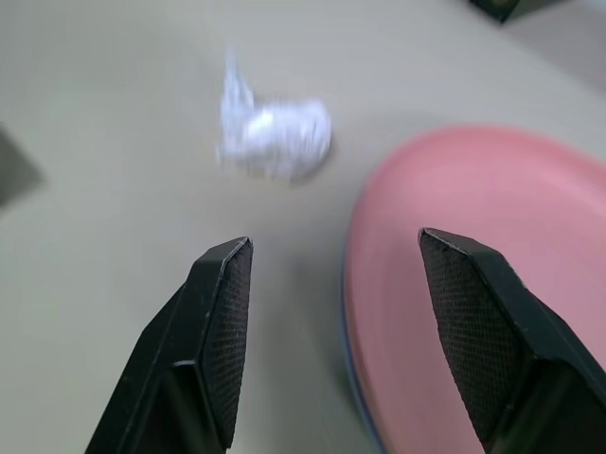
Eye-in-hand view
Question: Report the depth value at the spot at (376,349).
Answer: Roughly 11.9 cm

Question: Between the spot at (515,353) and the spot at (376,329), what's the distance?
Answer: Roughly 6.5 cm

Question: the spot at (555,184) vs the spot at (213,384), which is further away
Answer: The spot at (555,184)

Question: What is the distance between the camera and the spot at (433,133)?
Answer: Roughly 17.5 cm

Question: If I'm looking through this camera, how far away is the spot at (376,329)?
Answer: Roughly 12.3 cm

